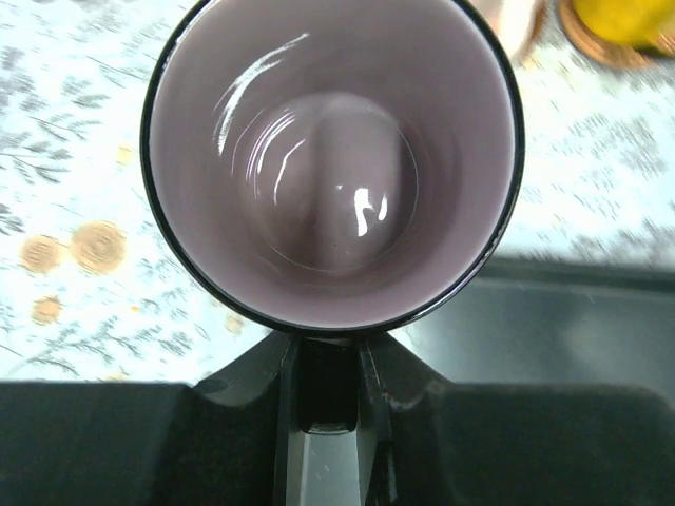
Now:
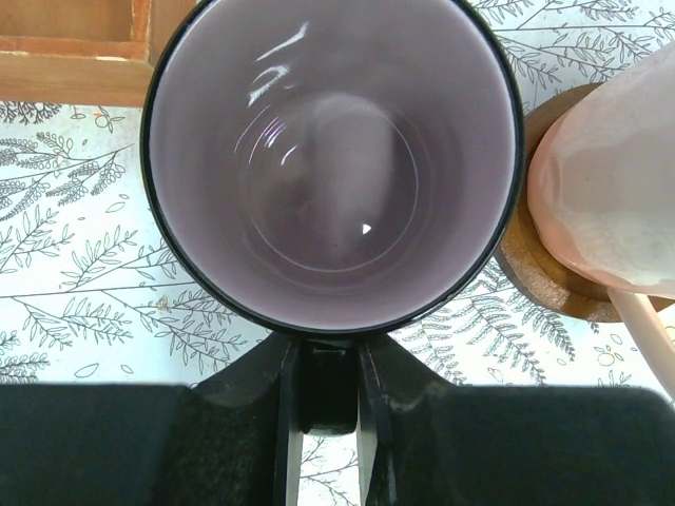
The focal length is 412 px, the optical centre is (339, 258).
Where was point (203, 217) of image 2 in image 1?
moved
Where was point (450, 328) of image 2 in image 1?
hidden
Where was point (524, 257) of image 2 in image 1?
hidden
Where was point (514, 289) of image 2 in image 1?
hidden
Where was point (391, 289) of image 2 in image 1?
moved
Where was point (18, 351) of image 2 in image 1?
[89, 91]
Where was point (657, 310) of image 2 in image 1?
hidden
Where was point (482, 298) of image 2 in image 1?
hidden
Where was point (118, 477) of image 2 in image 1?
on the gripper
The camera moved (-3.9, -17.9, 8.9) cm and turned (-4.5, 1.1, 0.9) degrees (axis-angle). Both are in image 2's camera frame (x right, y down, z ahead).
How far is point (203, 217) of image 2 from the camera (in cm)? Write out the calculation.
Same point in image 1: it moved, so can't triangulate
Depth by eye ≈ 10.9 cm
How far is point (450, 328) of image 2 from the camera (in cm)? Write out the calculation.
Same point in image 1: hidden, so can't triangulate
Depth by eye ≈ 19.2 cm
